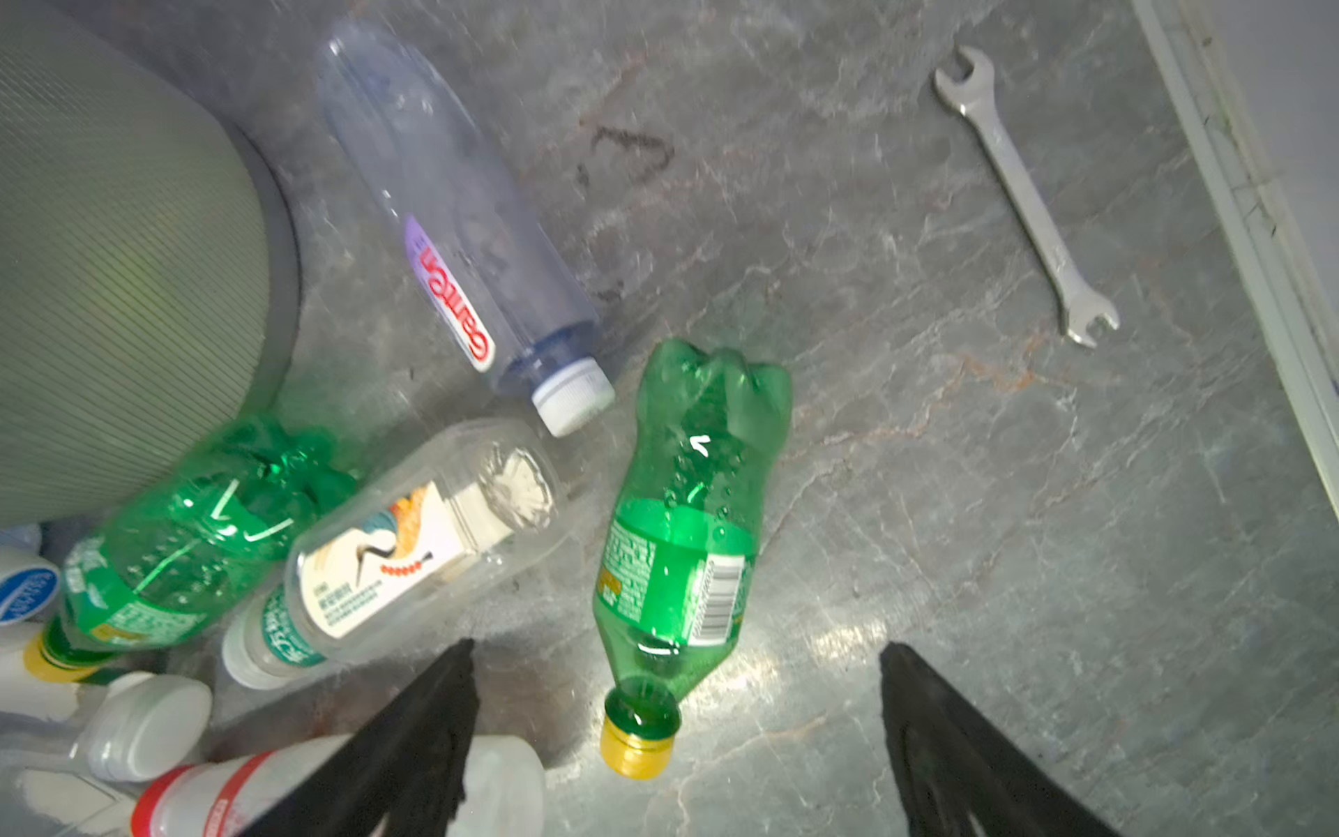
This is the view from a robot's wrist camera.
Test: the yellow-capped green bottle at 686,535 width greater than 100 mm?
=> No.
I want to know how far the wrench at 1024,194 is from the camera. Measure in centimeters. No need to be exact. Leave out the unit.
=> 21
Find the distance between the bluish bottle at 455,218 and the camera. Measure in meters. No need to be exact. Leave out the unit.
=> 0.19
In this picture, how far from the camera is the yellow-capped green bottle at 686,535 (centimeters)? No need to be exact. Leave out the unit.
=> 17
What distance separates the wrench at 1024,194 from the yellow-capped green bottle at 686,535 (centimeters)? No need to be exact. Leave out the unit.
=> 21
